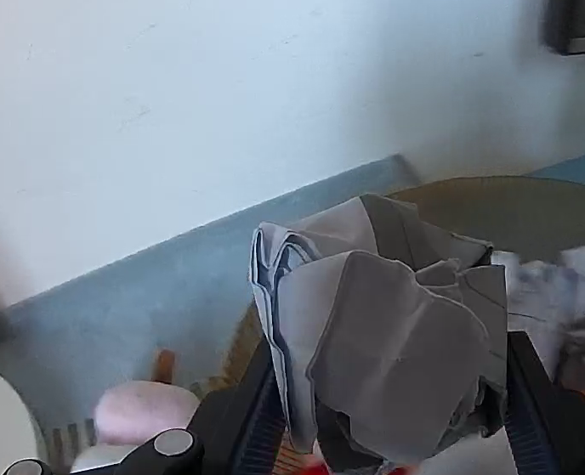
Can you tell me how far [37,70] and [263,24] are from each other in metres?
0.113

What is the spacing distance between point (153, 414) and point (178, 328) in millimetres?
73

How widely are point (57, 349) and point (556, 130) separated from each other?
392 mm

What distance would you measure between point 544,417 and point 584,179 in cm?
37.7

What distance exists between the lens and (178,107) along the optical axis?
0.255 meters

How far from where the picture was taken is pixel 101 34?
0.715 ft

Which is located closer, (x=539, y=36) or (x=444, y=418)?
(x=444, y=418)

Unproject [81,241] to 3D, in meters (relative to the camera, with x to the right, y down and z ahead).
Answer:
(-0.119, 0.004, 0.276)

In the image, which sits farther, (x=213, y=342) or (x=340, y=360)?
(x=213, y=342)

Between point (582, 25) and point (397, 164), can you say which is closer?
point (582, 25)

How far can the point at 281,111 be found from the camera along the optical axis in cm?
27.9

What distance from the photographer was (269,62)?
25.9 centimetres

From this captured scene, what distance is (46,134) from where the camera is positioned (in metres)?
0.234

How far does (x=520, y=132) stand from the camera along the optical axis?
364mm

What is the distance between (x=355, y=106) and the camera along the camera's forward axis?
296mm

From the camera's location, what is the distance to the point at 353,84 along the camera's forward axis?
0.939 ft

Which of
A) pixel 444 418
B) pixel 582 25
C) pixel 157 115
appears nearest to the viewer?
pixel 444 418

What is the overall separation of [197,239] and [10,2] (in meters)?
0.165

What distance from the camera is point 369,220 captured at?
0.106m

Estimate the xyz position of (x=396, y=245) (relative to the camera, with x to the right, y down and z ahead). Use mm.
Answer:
(21, 2, 104)

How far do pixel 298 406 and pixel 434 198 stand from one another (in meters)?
0.166

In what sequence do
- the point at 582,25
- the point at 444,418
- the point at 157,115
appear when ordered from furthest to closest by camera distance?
the point at 157,115 → the point at 582,25 → the point at 444,418

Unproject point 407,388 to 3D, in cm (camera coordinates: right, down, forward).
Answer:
(2.0, 2.7, 8.8)
